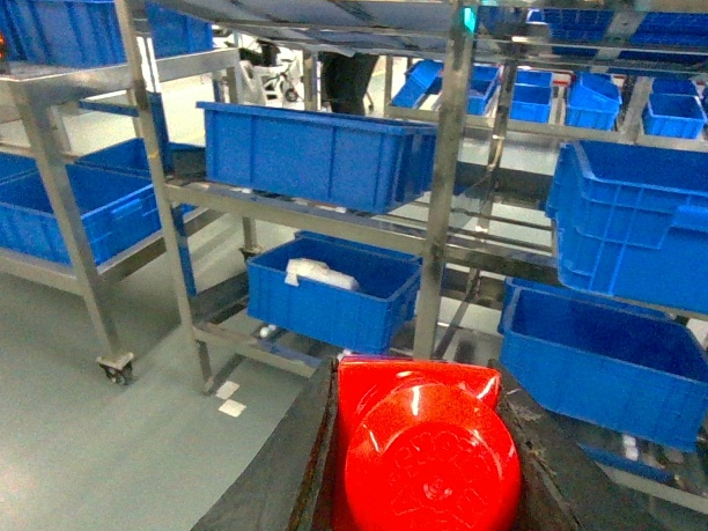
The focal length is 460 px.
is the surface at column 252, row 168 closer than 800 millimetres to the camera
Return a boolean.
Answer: false
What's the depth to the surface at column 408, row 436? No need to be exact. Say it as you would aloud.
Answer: sixty-eight millimetres
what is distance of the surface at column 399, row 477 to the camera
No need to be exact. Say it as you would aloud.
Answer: sixty-three millimetres
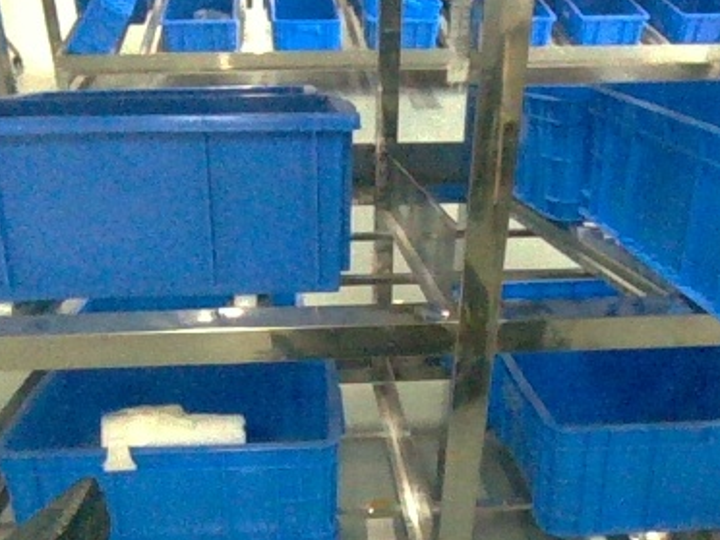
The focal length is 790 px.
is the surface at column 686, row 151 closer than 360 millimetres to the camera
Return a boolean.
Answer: false
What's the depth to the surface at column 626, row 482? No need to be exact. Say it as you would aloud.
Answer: one thousand sixteen millimetres
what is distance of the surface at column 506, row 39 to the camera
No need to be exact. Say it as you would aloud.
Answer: six hundred thirty-four millimetres
